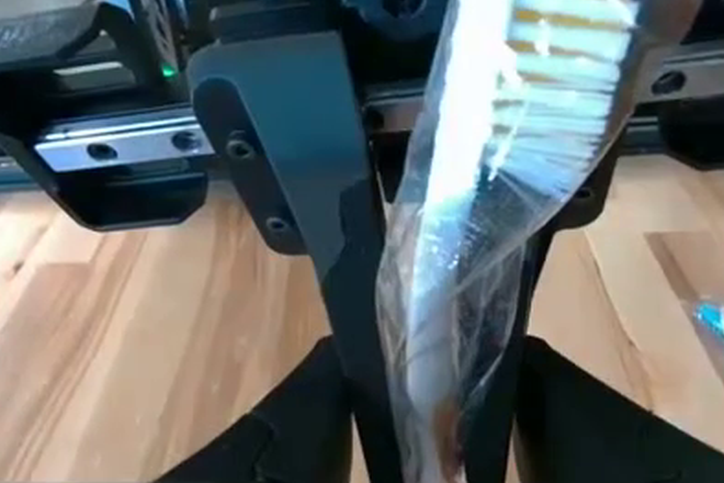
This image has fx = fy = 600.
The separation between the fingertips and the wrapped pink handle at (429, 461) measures 3 cm.
